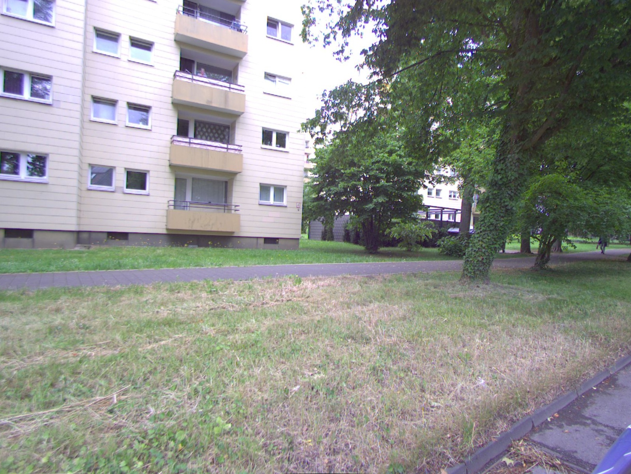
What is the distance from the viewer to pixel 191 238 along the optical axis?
58.0ft

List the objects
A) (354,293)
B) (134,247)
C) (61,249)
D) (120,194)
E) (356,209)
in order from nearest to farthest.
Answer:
(354,293), (61,249), (134,247), (120,194), (356,209)

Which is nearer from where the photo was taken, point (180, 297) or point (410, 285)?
point (180, 297)

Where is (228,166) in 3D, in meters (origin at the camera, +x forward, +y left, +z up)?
(17.57, 3.87, 3.03)

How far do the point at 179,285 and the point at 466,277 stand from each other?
603cm

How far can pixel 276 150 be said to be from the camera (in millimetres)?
19356

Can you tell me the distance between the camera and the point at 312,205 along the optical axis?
824 inches

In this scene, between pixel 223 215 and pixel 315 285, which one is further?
pixel 223 215

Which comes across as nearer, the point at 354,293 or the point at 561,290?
the point at 354,293

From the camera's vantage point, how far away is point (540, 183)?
1030cm

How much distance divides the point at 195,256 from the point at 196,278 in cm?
453

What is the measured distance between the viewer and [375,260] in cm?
1429

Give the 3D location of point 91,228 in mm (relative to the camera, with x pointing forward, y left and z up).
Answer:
(15899, 8932, 348)

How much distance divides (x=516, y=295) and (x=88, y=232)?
15.5 meters

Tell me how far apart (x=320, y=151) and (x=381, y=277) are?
386 inches

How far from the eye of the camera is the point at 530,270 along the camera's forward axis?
42.4 ft

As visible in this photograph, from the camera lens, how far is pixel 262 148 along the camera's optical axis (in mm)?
19017

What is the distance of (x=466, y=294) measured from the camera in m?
7.37

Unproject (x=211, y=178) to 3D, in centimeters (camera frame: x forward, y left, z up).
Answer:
(1903, 500, 271)

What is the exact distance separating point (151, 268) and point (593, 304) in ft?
30.8

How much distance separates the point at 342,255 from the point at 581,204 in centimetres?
842

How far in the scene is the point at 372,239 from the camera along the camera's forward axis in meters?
19.5

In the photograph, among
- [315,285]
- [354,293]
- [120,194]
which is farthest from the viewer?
[120,194]
